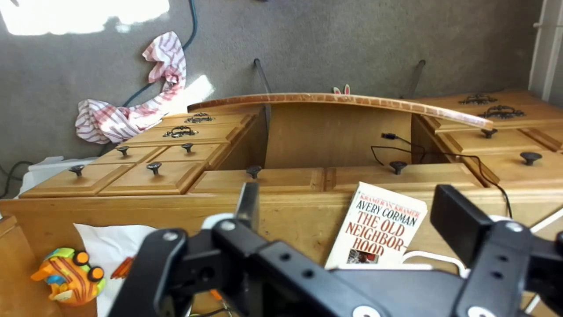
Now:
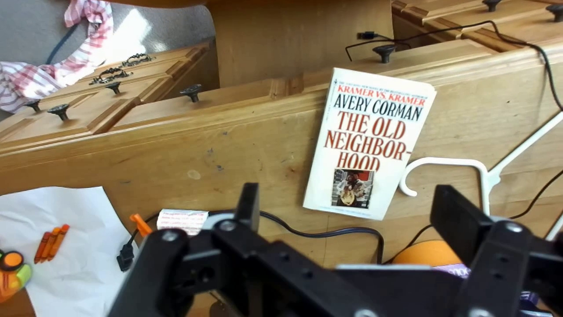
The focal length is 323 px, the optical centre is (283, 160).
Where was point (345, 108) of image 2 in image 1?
[363, 209]
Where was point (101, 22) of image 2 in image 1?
[176, 82]
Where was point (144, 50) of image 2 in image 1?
hidden
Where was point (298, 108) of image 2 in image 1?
[330, 202]
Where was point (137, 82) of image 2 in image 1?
[204, 145]
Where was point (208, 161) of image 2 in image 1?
[259, 226]
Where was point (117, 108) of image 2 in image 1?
[194, 170]
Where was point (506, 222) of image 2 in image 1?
on the gripper
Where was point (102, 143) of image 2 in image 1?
[189, 202]
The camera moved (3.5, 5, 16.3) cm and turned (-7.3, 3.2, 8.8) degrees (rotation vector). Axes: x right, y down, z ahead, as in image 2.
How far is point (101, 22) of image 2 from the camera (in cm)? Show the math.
Same point in image 1: (176, 82)
Lens distortion: small
Corrected for the turn = (176, 82) rotated by (7.3, -3.2, -8.8) degrees = (136, 55)
Parallax in x = 136 - 101 = 35 px
Pixels from centre = 136 - 283 = -147 px
Depth = (focal length × move right - pixels from centre × move ahead) / parallax = (323 × 3.5 - (-147) × 16.3) / 35 = (1130.5 - (-2396.1)) / 35 = 3526.6 / 35 = 100.8 cm
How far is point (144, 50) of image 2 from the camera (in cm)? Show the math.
Same point in image 1: hidden, so can't triangulate
Depth ≈ 107.7 cm
